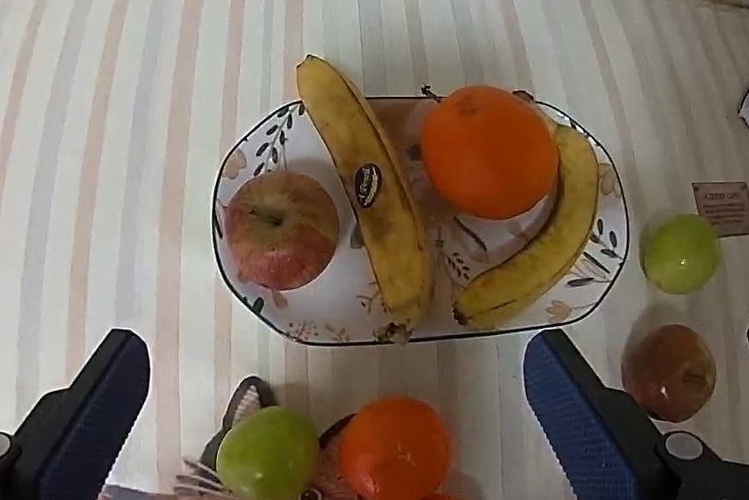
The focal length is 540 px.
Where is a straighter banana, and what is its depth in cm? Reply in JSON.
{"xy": [366, 157], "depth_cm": 31.2}
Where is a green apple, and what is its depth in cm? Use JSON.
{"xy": [683, 249], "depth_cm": 31.2}
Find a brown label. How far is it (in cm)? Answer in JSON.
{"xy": [727, 205], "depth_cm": 37.1}
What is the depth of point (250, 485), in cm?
25.0
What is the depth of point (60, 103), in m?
0.37
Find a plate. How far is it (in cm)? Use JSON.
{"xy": [337, 308], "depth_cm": 31.9}
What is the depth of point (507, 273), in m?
0.30
